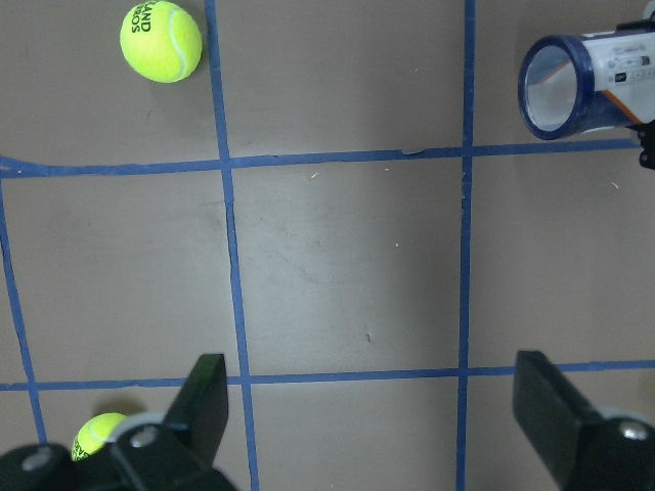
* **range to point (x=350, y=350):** 51.8 centimeters.
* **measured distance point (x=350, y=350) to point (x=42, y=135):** 37.9 centimeters.
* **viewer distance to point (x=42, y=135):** 46.7 centimeters.
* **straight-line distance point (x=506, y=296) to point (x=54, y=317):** 48.1 centimeters.
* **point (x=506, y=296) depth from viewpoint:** 50.3 centimeters.
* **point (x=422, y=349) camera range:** 51.8 centimeters.
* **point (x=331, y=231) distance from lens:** 48.8 centimeters.
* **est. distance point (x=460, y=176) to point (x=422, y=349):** 18.8 centimeters.
